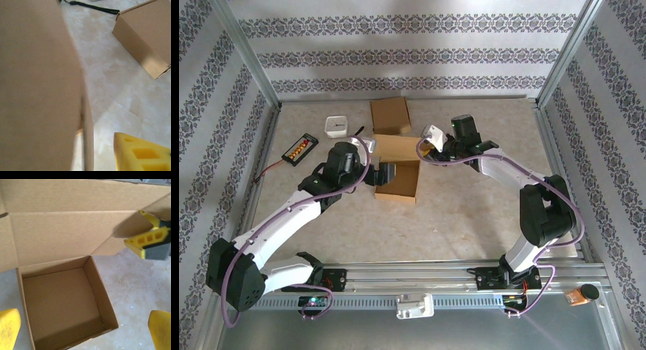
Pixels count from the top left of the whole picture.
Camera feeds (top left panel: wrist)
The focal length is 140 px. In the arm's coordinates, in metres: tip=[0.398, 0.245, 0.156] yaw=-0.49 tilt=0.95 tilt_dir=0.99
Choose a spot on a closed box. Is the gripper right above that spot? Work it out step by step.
Closed box: at (159, 36)
Going straight down, the gripper lands at: (81, 152)
Error right in the picture: about 0.144 m
Error up in the picture: about 0.207 m
Picture right, in the arm's axes = (cos(yaw), sin(yaw)) = (cos(-0.49), sin(-0.49)) = (0.882, -0.471)
Picture up, in the arm's axes = (-sin(yaw), cos(yaw)) = (0.471, 0.882)
Move = error right * picture right + error up * picture up = 0.144 * (0.882, -0.471) + 0.207 * (0.471, 0.882) = (0.225, 0.115) m
Goal = tip + move = (0.398, 0.245) + (0.225, 0.115) = (0.623, 0.360) m
Length of the move = sqrt(0.225^2 + 0.115^2) = 0.253 m
Lined up (within 0.02 m)? 0.253 >= 0.02, so no
